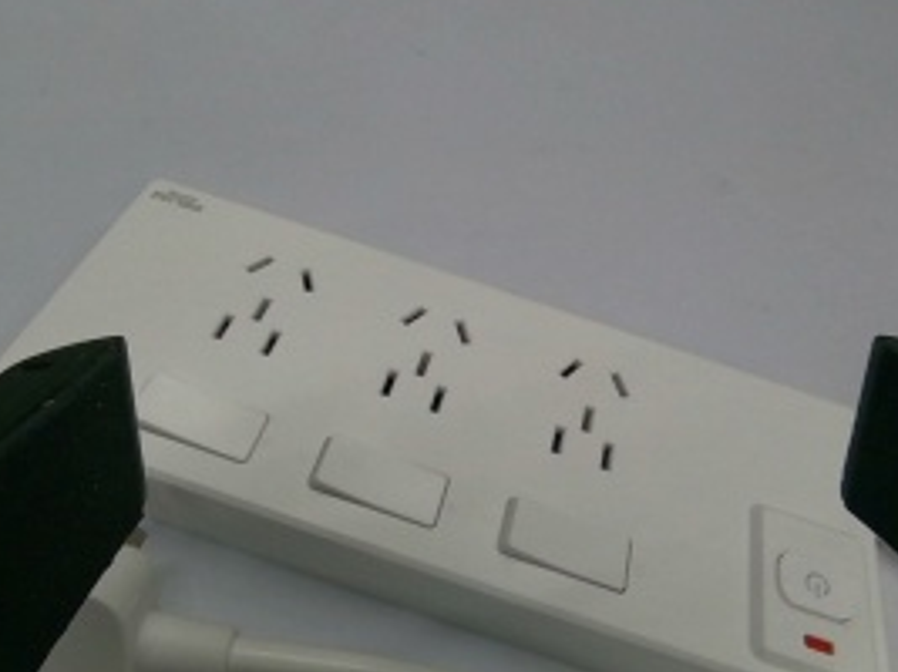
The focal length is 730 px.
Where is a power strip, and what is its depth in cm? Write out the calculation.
Position in the image: (425, 438)
Edge pixels: (46, 312), (875, 591)
Size in pixels = sqrt((875 - 46)^2 + (591 - 312)^2) = 875 px
Actual size ≈ 20.8 cm
Depth = focal length * actual size / size in pixels = 730 * 20.8 / 875 = 17.4 cm
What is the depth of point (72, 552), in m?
0.076
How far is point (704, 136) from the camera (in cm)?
31.5
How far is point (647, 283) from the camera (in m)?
0.252
